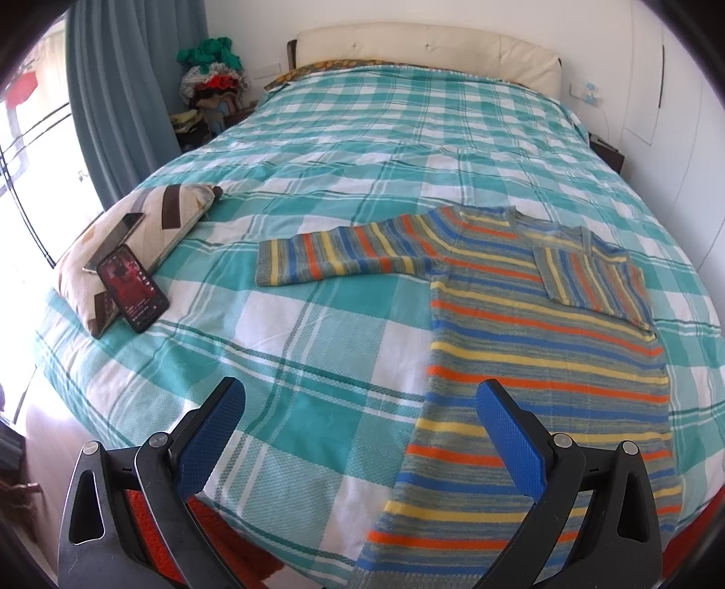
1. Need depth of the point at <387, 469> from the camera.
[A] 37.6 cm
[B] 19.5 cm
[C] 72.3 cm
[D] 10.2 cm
B
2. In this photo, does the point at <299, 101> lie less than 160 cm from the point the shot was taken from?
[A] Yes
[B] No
A
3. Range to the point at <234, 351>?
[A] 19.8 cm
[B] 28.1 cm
B
